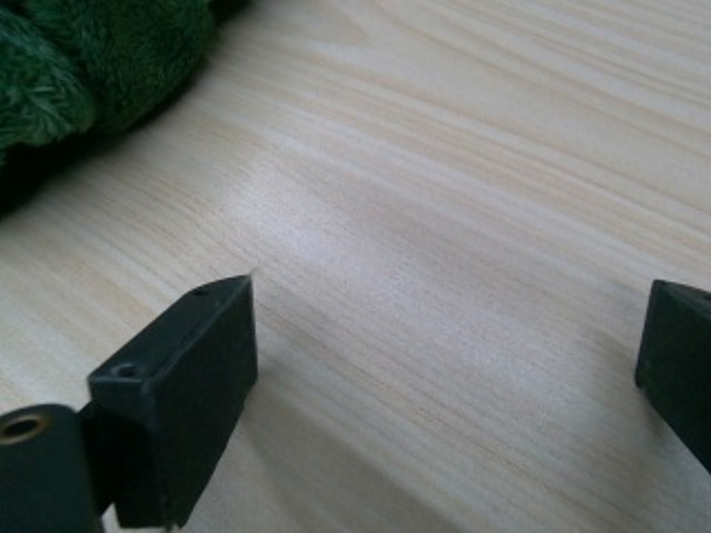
What depth would a depth sensor at the camera report for the point at x=652, y=161? Approximately 4.9 inches
What depth would a depth sensor at the camera report for the point at x=281, y=216? Approximately 4.9 inches
What depth would a depth sensor at the camera report for the point at x=343, y=169? Approximately 5.1 inches
What depth would a depth sensor at the camera report for the point at x=685, y=363? Approximately 2.8 inches
